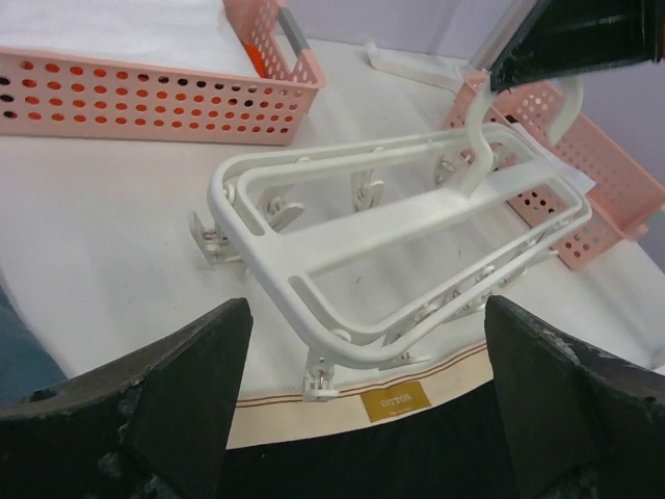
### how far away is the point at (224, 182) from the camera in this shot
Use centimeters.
About 23.2 centimeters from the camera.

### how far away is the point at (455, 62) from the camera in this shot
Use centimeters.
Close to 79.4 centimeters.

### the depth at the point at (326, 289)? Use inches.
About 15.4 inches.

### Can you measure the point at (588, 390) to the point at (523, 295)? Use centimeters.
Just about 43.5 centimeters.

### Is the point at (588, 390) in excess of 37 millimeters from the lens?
Yep.

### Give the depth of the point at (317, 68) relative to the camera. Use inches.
17.5 inches.

